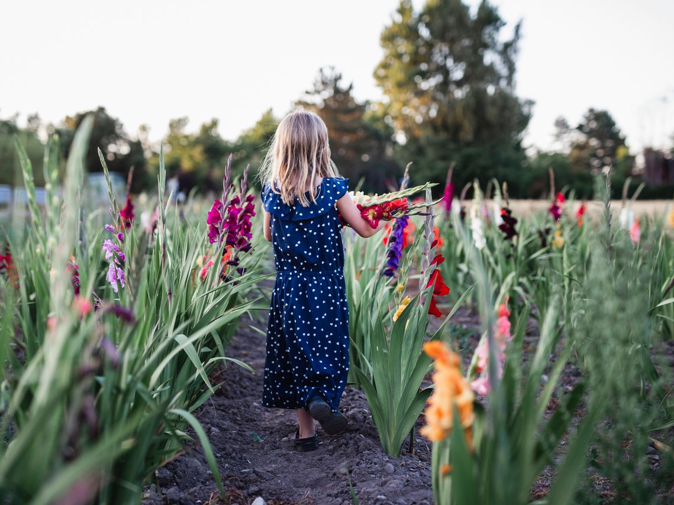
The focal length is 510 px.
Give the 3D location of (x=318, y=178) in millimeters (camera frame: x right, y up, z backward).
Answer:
(-89, 343, -2366)

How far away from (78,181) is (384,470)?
57.4 inches

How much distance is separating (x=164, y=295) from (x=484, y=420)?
1232 mm

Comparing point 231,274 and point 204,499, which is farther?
point 231,274

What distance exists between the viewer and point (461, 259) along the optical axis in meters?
4.90

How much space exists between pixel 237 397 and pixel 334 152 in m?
28.6

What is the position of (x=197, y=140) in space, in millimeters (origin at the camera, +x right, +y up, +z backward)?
(-10836, 8734, -39410)

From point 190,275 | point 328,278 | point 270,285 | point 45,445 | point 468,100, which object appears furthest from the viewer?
point 468,100

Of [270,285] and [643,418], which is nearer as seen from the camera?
[643,418]

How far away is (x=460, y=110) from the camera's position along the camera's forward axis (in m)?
27.9

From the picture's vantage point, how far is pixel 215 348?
2154 mm

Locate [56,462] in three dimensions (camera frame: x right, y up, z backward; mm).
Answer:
(-521, -390, -934)

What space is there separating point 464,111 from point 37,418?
96.0 feet

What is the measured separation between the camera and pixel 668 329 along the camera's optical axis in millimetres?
3548

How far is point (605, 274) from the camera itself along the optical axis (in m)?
1.26

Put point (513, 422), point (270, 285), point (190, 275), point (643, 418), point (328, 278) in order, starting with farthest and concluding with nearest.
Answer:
1. point (270, 285)
2. point (328, 278)
3. point (190, 275)
4. point (643, 418)
5. point (513, 422)

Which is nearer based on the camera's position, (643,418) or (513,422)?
(513,422)

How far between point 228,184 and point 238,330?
2.37 meters

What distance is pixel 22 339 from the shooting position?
212cm

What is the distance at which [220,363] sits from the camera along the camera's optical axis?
3.05 metres

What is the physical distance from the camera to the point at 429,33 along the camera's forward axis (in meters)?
30.2

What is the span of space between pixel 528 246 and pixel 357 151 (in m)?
27.7

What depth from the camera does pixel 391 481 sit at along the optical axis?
1796 mm
